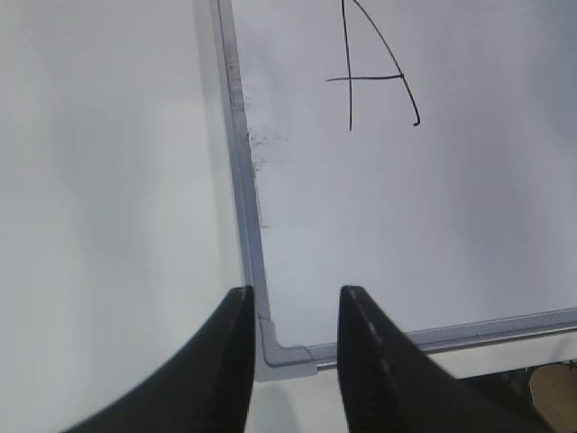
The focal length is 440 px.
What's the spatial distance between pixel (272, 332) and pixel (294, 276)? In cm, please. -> 5
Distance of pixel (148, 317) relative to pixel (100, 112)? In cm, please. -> 17
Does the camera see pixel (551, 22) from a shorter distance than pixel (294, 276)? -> nope
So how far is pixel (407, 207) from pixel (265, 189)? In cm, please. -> 12
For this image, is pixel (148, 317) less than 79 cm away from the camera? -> yep
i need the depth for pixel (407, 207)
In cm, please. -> 37
